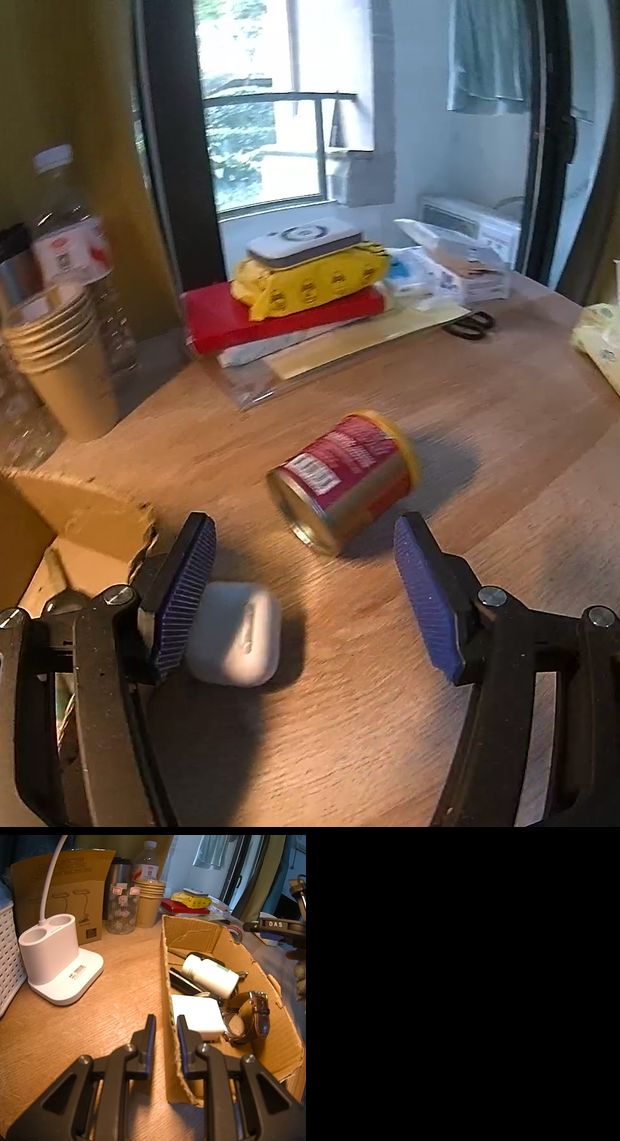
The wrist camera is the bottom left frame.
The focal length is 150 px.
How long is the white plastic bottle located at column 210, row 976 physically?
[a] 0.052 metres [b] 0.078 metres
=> b
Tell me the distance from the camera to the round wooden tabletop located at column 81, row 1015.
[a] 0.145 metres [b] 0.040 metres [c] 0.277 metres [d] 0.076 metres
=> a
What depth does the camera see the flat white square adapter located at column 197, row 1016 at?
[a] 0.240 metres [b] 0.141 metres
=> b
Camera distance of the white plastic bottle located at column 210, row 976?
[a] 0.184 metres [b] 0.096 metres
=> a
